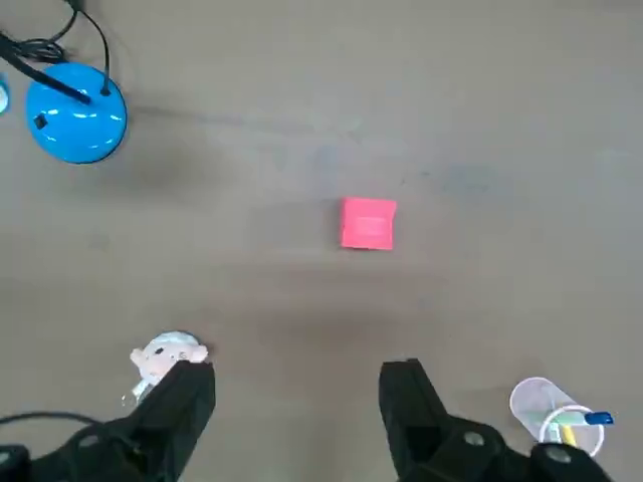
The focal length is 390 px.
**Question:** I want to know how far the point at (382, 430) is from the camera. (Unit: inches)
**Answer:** Approximately 24.6 in

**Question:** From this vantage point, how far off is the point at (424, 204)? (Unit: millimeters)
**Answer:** Approximately 589 mm

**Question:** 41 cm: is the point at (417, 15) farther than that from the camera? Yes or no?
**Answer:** Yes

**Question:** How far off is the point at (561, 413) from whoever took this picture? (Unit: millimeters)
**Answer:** Approximately 533 mm

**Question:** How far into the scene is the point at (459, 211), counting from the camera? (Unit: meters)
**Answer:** Approximately 0.591 m

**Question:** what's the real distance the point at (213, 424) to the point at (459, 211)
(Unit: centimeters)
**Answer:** Approximately 51.1 cm

